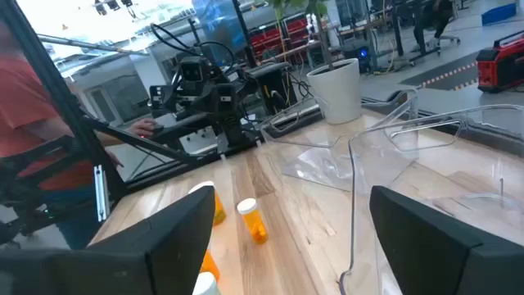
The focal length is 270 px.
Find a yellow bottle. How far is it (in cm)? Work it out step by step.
Location: (246, 207)
Edge pixels: (244, 199), (260, 243)
Span in the image = √((260 - 244)² + (243 - 199)²) = 47 px
Physical span ≈ 6.7 cm
Depth = focal length · physical span / span in the image = 270 · 6.7 / 47 = 38.5 cm
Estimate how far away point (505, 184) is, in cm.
31.8
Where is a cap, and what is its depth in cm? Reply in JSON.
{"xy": [206, 283], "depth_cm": 25.0}
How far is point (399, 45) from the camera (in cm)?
454.8
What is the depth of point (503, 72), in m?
2.43
